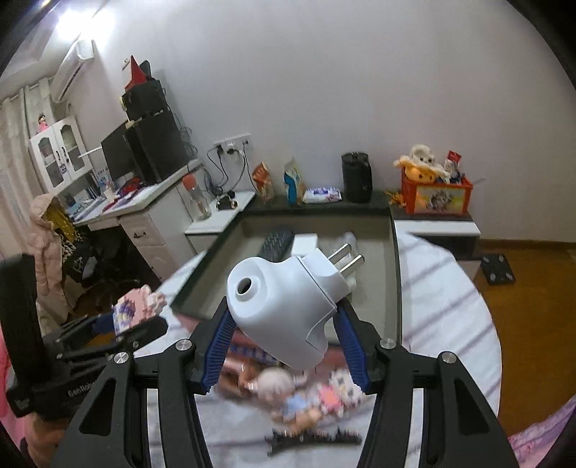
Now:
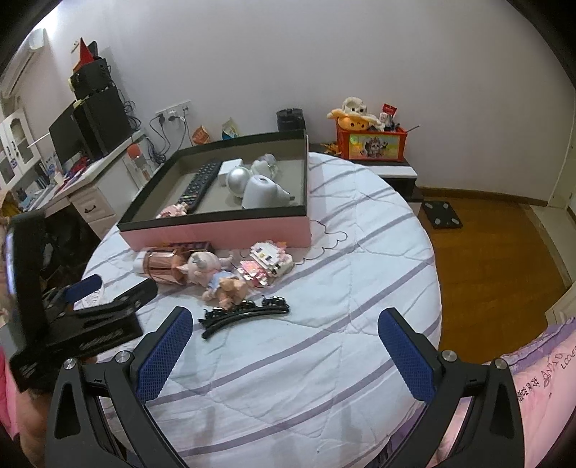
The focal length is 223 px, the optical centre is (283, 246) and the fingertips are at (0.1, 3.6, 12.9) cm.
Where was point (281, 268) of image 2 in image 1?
[361, 402]
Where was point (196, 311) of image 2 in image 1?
[261, 424]
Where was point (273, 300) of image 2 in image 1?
[348, 434]
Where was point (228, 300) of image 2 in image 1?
[300, 429]
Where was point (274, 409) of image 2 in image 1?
out of view
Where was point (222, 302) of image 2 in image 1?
[293, 428]
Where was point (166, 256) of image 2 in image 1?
[233, 368]
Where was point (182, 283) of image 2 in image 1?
[247, 395]
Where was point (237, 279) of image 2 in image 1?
[312, 408]
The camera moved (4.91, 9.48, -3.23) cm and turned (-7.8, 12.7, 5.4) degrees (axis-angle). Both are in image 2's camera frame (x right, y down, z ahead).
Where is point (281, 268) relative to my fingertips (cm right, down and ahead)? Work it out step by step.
Same point in image 1: (361, 402)
Lens distortion: too large to triangulate
Estimated depth ~ 22.8 cm
Right of the camera = (x - centre x) * depth / focal length = (281 - 283) * 22.8 / 223 = -0.2 cm
Down from the camera = (y - centre y) * depth / focal length = (268 - 246) * 22.8 / 223 = 2.2 cm
From the fingertips = (right, down, depth) - fingertips = (-0.2, 2.2, 22.8) - (0.1, 3.6, 12.9) = (-0.3, -1.4, 9.9) cm
Is that point where the fingertips would close? no
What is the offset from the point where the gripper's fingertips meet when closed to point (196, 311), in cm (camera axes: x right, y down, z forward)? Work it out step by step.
Same point in image 1: (261, 424)
Lens distortion: too large to triangulate
Estimated depth ~ 22.2 cm
Right of the camera ~ -9.6 cm
Down from the camera ~ 7.0 cm
From the fingertips = (right, down, depth) - fingertips = (-9.6, 7.0, 22.2) - (0.1, 3.6, 12.9) = (-9.7, 3.4, 9.3) cm
Is that point where the fingertips would close? no
